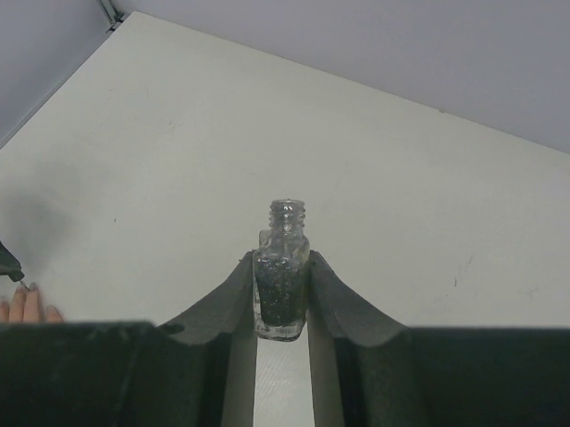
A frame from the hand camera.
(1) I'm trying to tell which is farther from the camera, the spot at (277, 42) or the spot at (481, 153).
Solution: The spot at (277, 42).
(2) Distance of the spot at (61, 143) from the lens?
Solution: 66.2 cm.
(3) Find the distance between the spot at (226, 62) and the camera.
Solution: 72.3 cm.
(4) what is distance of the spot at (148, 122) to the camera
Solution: 66.9 cm.
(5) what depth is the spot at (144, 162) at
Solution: 63.0 cm.
